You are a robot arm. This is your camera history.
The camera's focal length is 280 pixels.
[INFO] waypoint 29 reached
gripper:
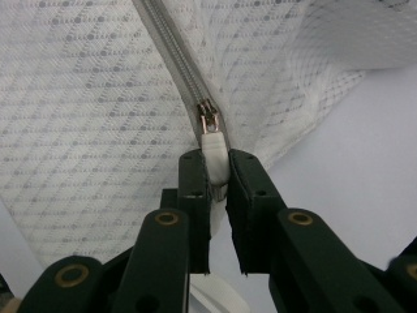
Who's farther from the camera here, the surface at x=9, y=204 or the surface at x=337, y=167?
the surface at x=337, y=167
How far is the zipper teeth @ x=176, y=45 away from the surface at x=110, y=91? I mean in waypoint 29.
4.6 cm
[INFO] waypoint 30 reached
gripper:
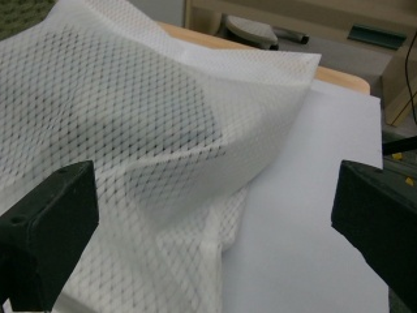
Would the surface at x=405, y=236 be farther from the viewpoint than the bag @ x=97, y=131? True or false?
false
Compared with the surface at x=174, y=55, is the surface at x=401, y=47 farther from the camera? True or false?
true
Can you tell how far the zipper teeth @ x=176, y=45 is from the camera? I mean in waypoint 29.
10.1 cm
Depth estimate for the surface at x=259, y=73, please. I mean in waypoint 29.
14.4 cm
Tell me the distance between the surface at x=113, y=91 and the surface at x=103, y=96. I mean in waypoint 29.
0.5 cm
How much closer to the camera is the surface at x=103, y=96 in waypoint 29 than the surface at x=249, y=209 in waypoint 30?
11.6 cm
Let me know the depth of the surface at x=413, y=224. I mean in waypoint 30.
7.0 cm
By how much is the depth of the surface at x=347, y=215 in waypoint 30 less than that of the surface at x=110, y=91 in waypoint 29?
3.8 cm
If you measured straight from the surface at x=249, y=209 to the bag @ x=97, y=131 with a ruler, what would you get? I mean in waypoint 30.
13.9 cm
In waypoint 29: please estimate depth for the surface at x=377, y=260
19.4 cm
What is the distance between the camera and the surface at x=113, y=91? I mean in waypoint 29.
13.0 cm
